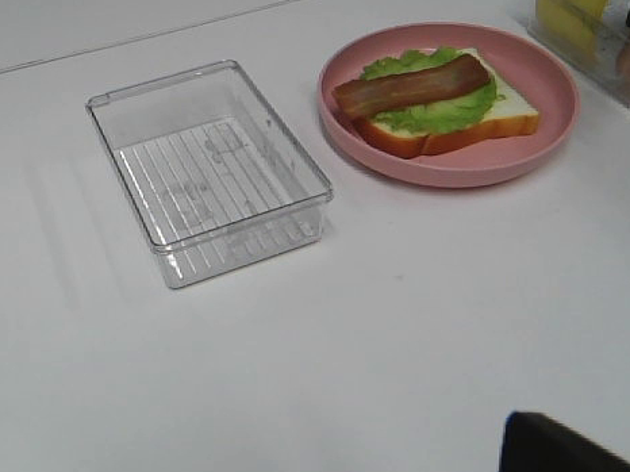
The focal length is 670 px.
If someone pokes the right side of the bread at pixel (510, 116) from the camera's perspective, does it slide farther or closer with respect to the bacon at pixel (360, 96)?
Closer.
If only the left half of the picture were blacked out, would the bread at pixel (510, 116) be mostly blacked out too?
No.
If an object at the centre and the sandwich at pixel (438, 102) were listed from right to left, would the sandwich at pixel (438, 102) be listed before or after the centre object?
Before.
